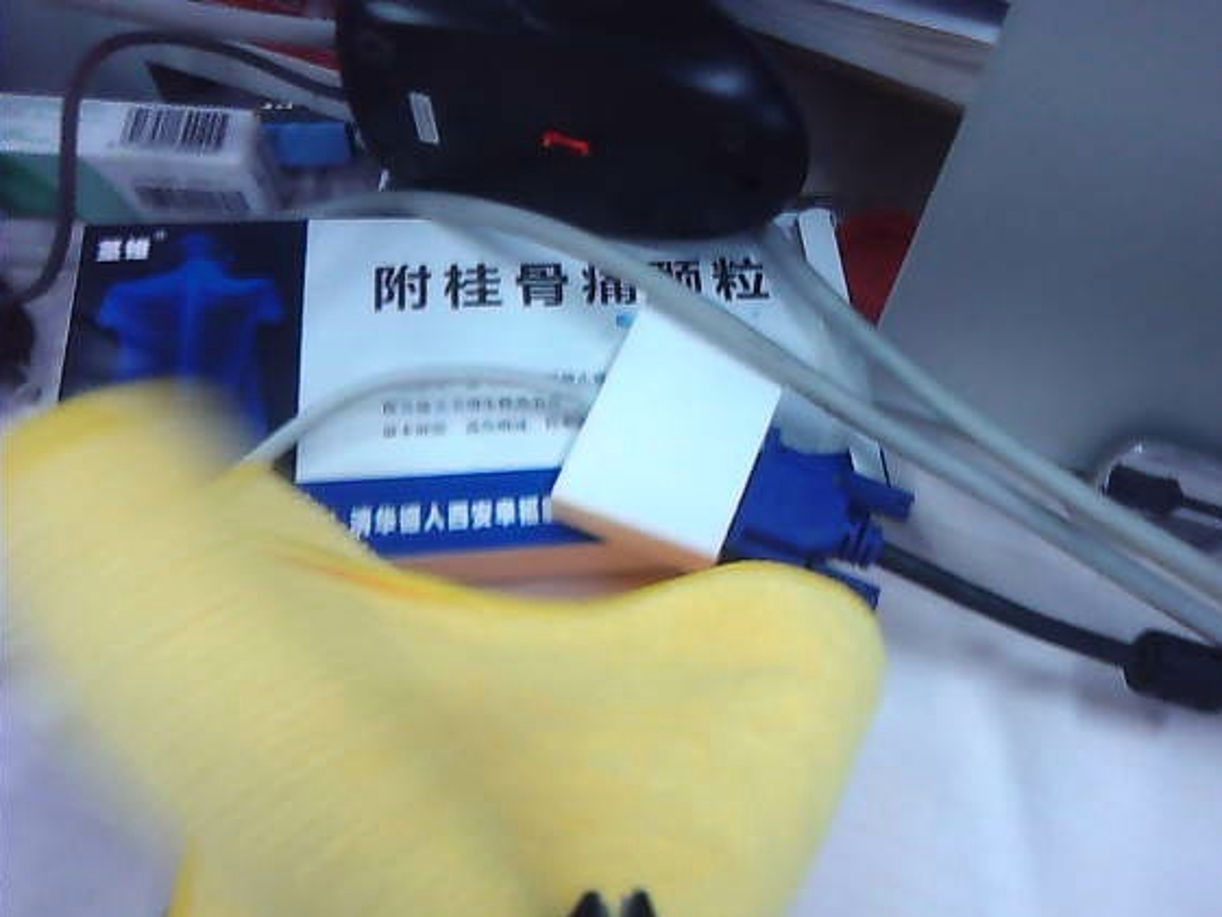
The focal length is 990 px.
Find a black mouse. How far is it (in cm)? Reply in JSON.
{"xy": [563, 109], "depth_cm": 23.1}
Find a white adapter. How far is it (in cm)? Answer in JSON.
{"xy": [661, 438], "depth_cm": 22.2}
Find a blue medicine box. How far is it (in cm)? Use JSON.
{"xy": [519, 349], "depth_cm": 24.3}
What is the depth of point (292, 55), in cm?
26.0
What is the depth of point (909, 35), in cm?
23.4
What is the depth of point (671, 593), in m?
0.200
